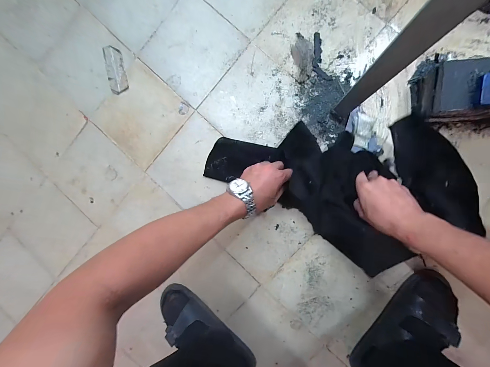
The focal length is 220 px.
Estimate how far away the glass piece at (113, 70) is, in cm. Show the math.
Edges: (109, 45), (120, 93)
True size ≈ 12.4 cm
Size in pixels = √((120 - 109)² + (93 - 45)²) = 49 px
Distance from the camera = focal length · true size / size in pixels = 220 · 12.4 / 49 = 55.7 cm
